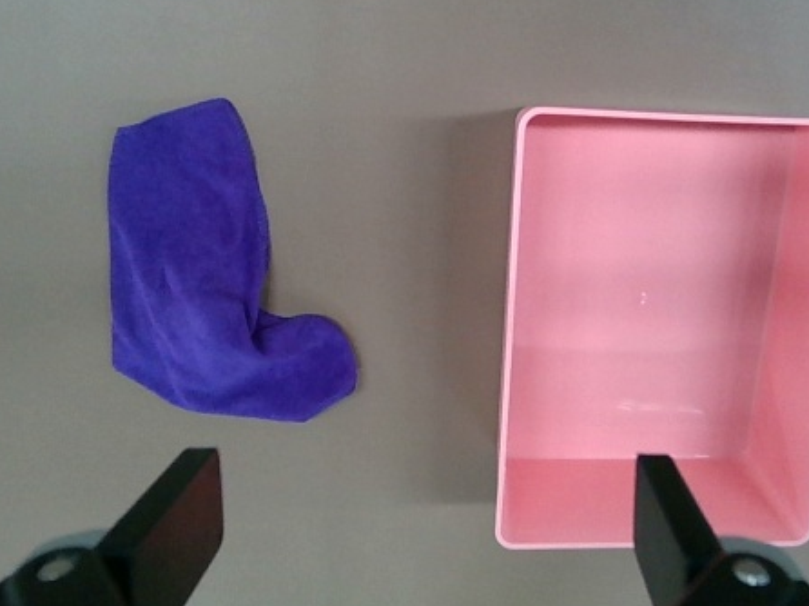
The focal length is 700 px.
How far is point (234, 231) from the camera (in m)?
0.53
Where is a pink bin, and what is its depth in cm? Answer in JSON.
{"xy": [688, 245], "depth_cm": 56.2}
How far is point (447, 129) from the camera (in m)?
0.53
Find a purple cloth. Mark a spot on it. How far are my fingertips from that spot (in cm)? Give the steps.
Where the fingertips would meet: pixel (435, 467), depth ≈ 16.4 cm
Purple cloth: pixel (196, 340), depth ≈ 52.9 cm
Ahead = object depth - fingertip depth = 52.9 - 16.4 = 36.5 cm
Right of the fingertips ≈ -20.5 cm
Down from the fingertips ≈ 3.8 cm
Distance = √(ahead² + right² + down²) = √(36.5² + (-20.5)² + 3.8²) = 42.0 cm
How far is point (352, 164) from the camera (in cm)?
53.4
